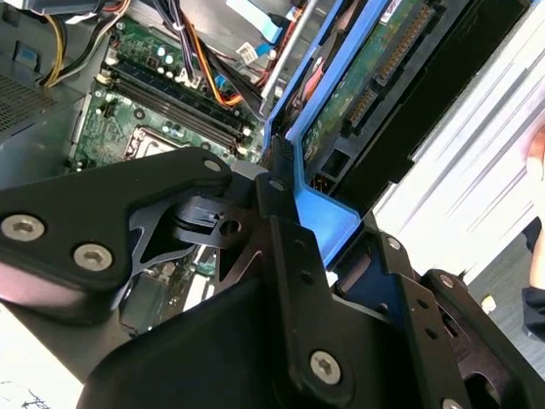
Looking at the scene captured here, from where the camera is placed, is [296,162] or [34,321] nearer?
[34,321]

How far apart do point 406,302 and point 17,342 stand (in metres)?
0.078

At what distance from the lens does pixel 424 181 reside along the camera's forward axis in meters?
0.449

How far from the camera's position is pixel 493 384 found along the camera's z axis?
9.0 centimetres

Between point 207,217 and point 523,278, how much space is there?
181.7 centimetres

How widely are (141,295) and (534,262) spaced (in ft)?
1.737

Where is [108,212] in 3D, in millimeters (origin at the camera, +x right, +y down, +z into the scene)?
(-32, 2, 77)

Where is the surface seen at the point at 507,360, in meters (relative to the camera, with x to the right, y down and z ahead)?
(0.057, 0.038, 0.090)

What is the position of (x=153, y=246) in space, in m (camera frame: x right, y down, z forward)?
(-0.032, 0.011, 0.104)

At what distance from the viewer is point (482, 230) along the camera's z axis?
0.478 m

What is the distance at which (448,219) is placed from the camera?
1.550ft

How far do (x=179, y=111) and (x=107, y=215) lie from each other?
0.339 meters

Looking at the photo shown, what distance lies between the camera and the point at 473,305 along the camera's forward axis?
10.8cm

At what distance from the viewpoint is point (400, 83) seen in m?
0.115

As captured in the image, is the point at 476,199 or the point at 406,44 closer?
the point at 406,44

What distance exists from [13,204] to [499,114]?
45.6 cm

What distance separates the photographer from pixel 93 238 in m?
0.070

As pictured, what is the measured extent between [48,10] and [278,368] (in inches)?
10.82

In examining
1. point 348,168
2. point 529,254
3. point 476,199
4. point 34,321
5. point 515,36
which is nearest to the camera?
point 34,321

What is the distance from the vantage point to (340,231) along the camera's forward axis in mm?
129

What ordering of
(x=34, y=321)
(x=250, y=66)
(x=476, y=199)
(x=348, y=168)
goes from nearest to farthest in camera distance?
(x=34, y=321)
(x=348, y=168)
(x=250, y=66)
(x=476, y=199)

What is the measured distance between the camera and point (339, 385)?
62 millimetres

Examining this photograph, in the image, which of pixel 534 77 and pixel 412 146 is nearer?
pixel 412 146
